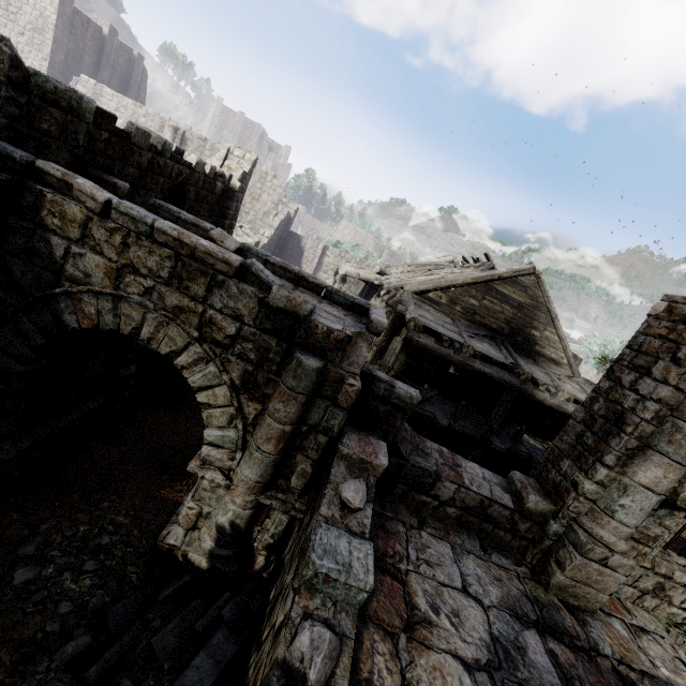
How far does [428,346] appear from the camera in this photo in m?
11.6

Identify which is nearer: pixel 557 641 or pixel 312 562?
pixel 312 562

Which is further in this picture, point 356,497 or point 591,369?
point 591,369

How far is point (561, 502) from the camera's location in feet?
20.7

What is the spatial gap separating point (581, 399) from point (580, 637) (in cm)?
934

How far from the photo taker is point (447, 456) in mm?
6812

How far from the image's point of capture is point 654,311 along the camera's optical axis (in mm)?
6281

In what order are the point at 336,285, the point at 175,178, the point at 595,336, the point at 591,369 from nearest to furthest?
the point at 175,178 → the point at 336,285 → the point at 591,369 → the point at 595,336

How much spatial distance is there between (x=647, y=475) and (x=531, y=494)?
70.8 inches

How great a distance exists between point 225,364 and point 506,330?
12.7 meters

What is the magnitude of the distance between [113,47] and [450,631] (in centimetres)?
4321

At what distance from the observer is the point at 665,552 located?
6871mm

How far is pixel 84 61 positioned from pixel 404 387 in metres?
38.6

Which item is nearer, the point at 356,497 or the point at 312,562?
the point at 312,562

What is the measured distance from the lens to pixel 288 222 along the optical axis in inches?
1077

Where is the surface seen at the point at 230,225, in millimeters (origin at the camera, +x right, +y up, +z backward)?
(-4516, 4732, -13828)

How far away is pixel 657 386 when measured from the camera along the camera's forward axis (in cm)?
560

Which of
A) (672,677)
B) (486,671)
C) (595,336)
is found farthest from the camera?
(595,336)

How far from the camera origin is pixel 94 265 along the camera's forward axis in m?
4.49

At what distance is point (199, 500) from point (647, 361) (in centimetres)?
786

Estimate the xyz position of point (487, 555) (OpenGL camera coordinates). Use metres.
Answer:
(2.59, -3.83, -6.17)

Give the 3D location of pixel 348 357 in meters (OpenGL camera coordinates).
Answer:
(0.08, -0.20, -4.85)

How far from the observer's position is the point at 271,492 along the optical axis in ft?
17.1
